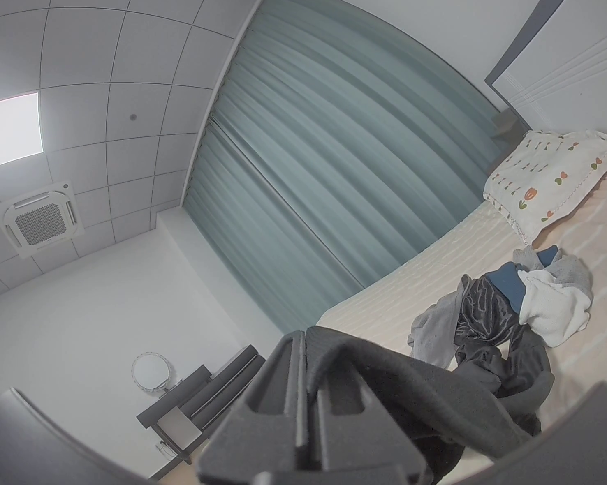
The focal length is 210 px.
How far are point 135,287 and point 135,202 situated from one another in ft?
3.870

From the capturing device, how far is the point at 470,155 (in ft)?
3.583

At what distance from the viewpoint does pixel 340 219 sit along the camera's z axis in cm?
178.0

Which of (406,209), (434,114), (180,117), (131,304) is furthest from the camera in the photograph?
(131,304)

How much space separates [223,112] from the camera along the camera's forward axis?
2.028 m

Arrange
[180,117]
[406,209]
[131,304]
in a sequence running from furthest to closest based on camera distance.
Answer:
1. [131,304]
2. [180,117]
3. [406,209]

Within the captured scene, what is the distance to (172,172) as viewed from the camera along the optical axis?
2511 mm

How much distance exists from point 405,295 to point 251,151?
188.2 cm

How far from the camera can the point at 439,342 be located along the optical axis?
45.3 centimetres

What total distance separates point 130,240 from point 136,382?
6.770 ft

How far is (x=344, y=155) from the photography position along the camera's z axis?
60.87 inches

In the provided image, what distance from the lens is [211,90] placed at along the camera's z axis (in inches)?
74.67

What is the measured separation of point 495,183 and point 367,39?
51.34 inches

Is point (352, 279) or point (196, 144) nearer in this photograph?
point (352, 279)

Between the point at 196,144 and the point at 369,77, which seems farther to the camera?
the point at 196,144

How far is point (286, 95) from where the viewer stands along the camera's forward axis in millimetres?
1582

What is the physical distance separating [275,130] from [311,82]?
538 millimetres

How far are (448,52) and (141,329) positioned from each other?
4.004m

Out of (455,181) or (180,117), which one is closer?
(455,181)

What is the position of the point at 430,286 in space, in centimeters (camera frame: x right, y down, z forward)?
(53.8, 19.6, 82.4)

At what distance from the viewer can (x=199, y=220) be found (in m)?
3.076

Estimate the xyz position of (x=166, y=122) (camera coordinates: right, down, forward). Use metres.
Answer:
(-1.487, -1.261, 1.823)

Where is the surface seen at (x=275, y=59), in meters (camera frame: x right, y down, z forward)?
(-0.247, -1.612, 1.482)
